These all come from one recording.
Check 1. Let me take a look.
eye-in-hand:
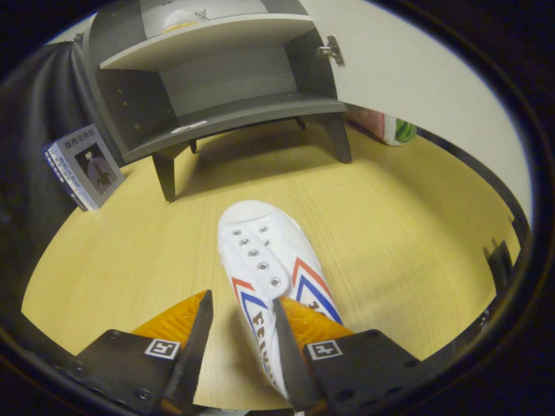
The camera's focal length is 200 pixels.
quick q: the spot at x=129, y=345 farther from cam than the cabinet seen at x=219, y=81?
No.
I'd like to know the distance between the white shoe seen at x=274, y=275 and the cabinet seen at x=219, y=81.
525 millimeters.
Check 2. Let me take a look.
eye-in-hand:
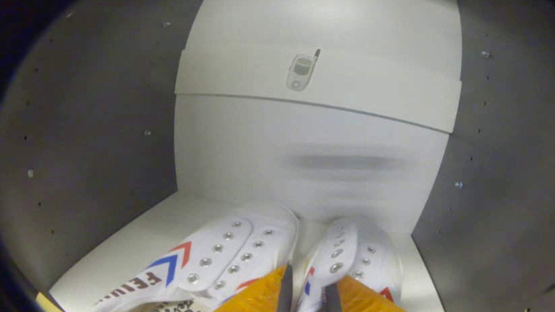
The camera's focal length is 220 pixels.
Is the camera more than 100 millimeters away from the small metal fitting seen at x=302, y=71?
Yes.
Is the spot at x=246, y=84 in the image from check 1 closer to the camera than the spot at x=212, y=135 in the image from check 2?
No.
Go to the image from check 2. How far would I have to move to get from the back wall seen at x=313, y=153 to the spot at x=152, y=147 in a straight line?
205 millimeters.
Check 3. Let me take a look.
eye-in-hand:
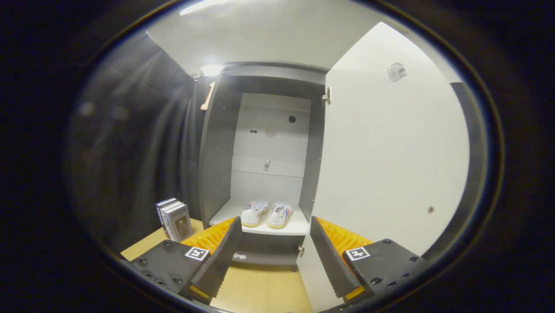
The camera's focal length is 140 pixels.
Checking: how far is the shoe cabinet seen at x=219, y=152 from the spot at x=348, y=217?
454 millimeters.
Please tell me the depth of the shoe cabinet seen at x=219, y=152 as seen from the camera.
473 millimeters.
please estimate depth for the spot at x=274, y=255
463 millimeters.
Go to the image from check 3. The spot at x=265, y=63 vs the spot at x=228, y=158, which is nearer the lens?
The spot at x=265, y=63.
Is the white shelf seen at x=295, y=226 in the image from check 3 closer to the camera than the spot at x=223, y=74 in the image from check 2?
No.
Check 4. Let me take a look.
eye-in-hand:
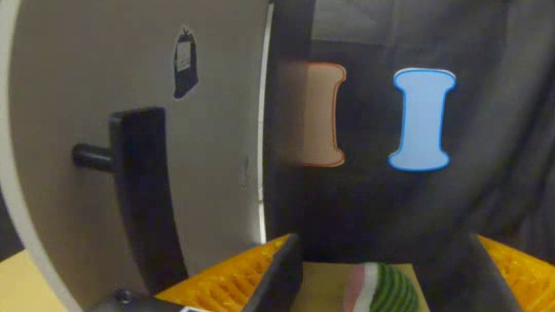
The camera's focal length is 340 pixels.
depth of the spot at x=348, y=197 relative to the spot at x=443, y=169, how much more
124 millimeters.
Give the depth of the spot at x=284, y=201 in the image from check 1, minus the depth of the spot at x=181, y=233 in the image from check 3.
-230 millimeters.
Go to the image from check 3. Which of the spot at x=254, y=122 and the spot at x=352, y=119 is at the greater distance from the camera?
The spot at x=254, y=122.
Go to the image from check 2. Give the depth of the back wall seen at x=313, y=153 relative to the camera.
241 millimeters.
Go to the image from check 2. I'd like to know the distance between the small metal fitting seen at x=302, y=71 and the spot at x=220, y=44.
116 millimeters.
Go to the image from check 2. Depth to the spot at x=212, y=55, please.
244 millimeters.
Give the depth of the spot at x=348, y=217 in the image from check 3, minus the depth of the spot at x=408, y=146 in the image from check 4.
-591 millimeters.
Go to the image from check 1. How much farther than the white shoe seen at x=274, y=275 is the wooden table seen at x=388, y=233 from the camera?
73 millimeters.
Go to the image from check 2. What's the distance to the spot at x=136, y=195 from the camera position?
231 millimeters.
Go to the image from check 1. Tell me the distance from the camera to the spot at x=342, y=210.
260 millimeters.
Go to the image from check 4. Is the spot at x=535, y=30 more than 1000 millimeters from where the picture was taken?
No.
